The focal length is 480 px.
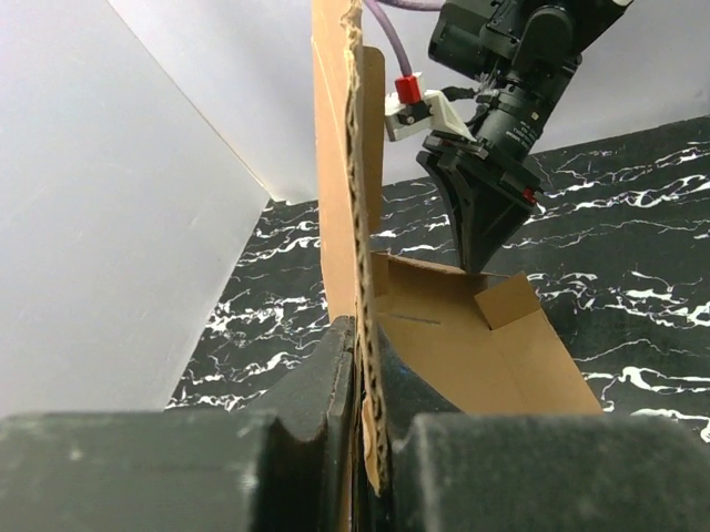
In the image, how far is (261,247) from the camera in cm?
84.3

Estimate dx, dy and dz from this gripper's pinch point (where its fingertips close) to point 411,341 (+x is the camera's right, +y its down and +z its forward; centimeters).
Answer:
(5.0, 5.0, 28.4)

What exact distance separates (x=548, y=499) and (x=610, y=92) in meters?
0.69

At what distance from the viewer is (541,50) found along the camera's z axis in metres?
0.35

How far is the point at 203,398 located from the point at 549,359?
1.527 feet

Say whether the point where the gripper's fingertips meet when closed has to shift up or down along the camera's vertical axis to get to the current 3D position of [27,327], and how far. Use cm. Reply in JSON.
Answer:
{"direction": "down", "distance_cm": 5.4}

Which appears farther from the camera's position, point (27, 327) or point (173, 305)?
point (173, 305)

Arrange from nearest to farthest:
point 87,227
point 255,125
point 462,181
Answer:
point 462,181 < point 87,227 < point 255,125

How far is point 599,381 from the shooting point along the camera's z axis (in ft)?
1.40

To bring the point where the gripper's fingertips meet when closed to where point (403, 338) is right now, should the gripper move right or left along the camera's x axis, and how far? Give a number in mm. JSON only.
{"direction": "right", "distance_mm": 43}

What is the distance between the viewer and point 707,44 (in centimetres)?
53.2

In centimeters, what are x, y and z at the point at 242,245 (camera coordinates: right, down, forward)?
(-20.2, -3.7, 87.2)

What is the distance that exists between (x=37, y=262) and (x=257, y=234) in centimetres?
36.0

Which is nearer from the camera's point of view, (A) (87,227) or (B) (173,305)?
(A) (87,227)

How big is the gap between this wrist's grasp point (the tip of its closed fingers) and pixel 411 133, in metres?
0.26

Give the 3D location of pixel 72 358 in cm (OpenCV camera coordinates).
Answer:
(-35.7, 11.8, 60.9)

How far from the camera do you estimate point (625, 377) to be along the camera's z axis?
417 millimetres

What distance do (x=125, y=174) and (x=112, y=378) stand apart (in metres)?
0.29

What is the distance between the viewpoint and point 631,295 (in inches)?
18.16

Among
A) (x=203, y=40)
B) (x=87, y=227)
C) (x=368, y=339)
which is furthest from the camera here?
(x=203, y=40)

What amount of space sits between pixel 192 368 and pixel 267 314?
5.61 inches

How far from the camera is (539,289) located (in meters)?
0.52

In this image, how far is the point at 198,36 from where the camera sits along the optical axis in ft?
2.28

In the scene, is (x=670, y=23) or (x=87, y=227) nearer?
(x=670, y=23)

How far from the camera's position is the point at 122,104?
0.70 metres

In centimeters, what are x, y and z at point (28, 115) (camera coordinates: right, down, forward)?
(-40.2, -18.5, 59.6)

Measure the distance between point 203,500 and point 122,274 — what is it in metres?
0.72
